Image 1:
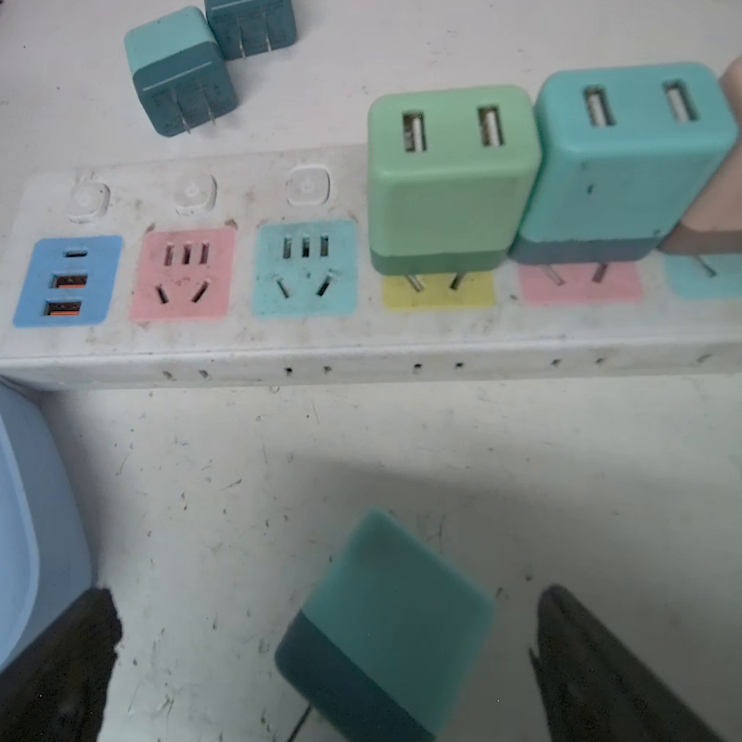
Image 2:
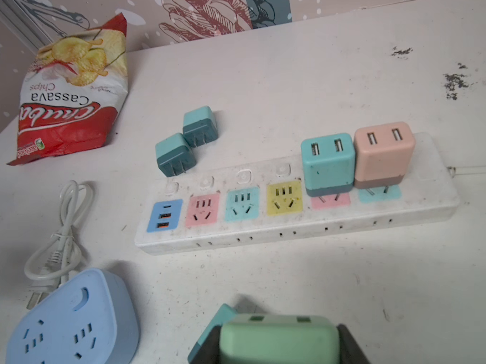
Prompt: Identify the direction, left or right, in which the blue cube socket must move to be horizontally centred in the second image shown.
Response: left

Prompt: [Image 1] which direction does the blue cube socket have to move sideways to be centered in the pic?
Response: right

